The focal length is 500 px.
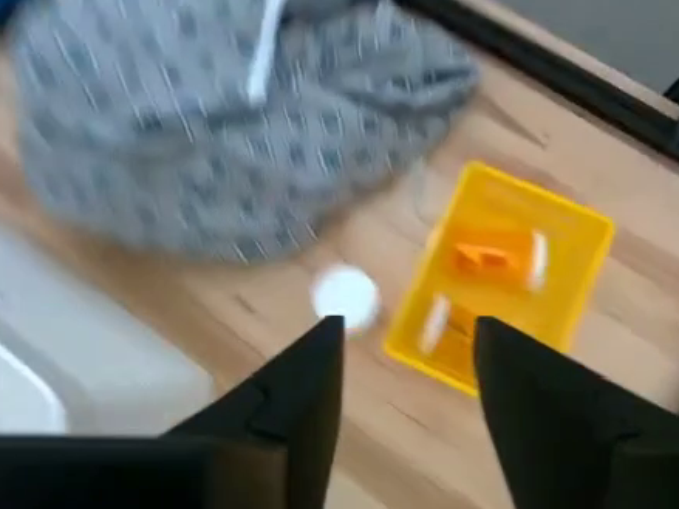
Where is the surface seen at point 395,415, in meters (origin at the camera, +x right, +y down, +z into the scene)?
(0.044, 0.127, 0.398)

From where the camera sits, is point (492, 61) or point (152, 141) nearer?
point (152, 141)

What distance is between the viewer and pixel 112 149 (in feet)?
1.129

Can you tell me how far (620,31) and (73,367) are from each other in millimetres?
1511

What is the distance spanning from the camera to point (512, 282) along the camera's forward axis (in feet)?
1.263

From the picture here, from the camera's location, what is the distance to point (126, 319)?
16.98 inches

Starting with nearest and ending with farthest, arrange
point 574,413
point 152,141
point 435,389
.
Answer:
1. point 574,413
2. point 152,141
3. point 435,389

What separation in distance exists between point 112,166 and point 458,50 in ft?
0.933

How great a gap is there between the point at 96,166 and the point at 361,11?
0.745 feet

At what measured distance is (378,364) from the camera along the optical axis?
0.406 m

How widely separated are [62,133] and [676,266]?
0.466m

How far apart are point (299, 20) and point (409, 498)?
1.219 feet

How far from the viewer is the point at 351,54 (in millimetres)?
367

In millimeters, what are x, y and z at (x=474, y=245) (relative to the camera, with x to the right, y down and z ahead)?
(105, -7, 386)

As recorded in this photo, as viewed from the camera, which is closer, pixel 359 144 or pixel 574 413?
pixel 574 413

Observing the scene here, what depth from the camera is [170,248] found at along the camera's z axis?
1.261 feet

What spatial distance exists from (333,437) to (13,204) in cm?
50.1

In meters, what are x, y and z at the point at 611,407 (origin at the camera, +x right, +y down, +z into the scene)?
(0.036, 0.020, 0.064)

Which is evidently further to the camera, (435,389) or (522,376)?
(435,389)

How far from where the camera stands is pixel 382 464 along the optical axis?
1.288ft

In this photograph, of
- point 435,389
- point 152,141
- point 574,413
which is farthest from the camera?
point 435,389

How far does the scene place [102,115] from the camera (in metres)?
0.354

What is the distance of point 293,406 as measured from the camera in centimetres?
6.6
